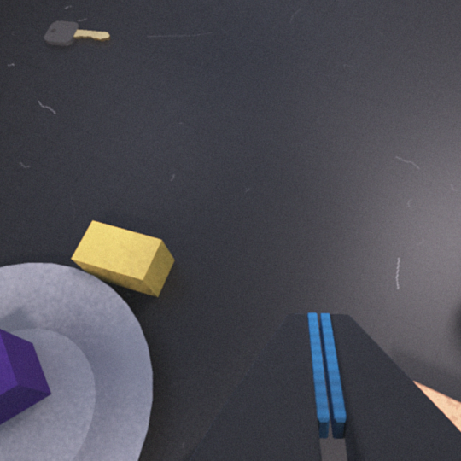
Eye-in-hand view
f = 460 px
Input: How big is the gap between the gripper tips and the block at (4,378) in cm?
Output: 16.4 centimeters.
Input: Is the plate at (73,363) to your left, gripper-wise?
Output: Yes.
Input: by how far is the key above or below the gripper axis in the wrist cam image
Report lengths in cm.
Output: 5.4 centimeters up.
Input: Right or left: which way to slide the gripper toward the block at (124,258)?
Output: Left.
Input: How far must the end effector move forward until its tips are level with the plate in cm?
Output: 9.1 centimeters.
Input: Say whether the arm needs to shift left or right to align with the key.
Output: Left.
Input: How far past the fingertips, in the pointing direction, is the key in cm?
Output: 28.7 centimeters.
